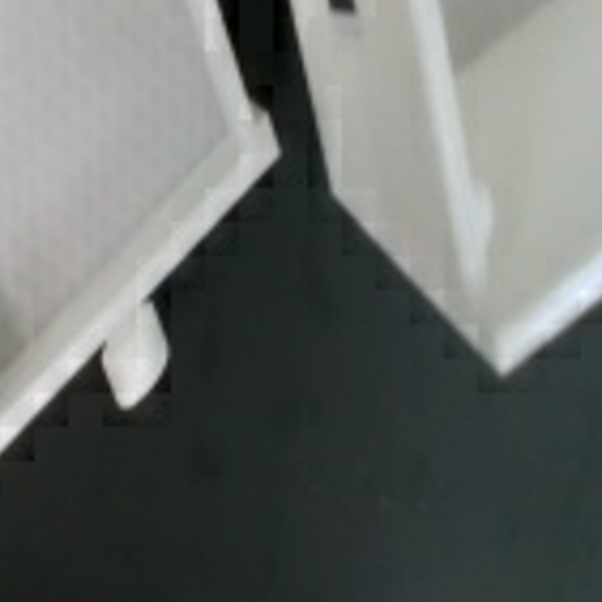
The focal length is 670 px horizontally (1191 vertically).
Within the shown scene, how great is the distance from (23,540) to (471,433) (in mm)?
168

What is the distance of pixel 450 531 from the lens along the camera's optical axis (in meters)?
0.268

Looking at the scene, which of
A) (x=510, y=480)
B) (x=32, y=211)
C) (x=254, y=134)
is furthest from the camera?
(x=510, y=480)

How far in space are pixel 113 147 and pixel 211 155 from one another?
0.106ft

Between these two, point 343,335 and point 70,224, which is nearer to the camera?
point 70,224

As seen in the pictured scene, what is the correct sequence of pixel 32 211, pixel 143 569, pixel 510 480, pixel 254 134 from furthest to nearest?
pixel 510 480 → pixel 143 569 → pixel 32 211 → pixel 254 134

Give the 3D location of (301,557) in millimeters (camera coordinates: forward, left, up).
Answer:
(255, 0, -55)

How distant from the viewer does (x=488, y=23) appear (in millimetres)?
203

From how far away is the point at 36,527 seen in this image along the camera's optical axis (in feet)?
0.760

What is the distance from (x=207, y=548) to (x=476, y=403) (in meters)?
0.107

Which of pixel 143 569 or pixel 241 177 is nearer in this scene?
pixel 241 177

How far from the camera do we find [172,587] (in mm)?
246

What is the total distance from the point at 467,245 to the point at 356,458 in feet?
0.463

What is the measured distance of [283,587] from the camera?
255mm

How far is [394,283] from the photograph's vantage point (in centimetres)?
25.0

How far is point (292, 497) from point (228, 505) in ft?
0.080

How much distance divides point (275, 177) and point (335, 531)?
0.080 metres

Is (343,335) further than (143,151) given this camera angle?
Yes

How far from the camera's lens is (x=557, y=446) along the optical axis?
0.898 feet

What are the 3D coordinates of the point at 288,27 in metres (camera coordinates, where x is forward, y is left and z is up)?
(0.230, 0.004, 0.052)

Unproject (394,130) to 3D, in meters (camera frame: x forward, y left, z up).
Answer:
(0.140, -0.019, 0.019)

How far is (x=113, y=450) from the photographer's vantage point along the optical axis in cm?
23.4

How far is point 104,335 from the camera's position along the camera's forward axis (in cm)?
18.7
